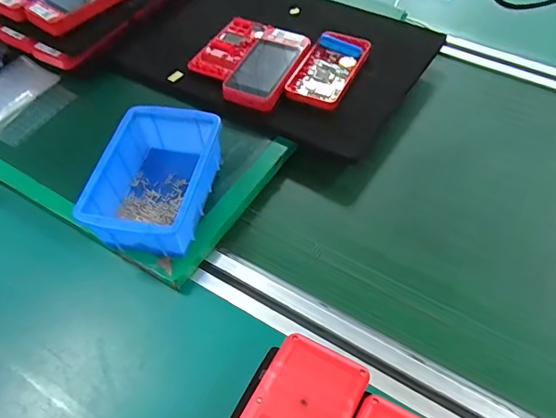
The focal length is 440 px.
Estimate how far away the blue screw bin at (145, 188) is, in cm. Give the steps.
Edge pixels: (175, 108), (123, 250)
Physical size ≈ 14.7 cm
Size in pixels = sqrt((175 - 123)^2 + (250 - 108)^2) = 151 px
Distance from the camera = focal length * physical size / size in pixels = 440 * 14.7 / 151 = 42.8 cm
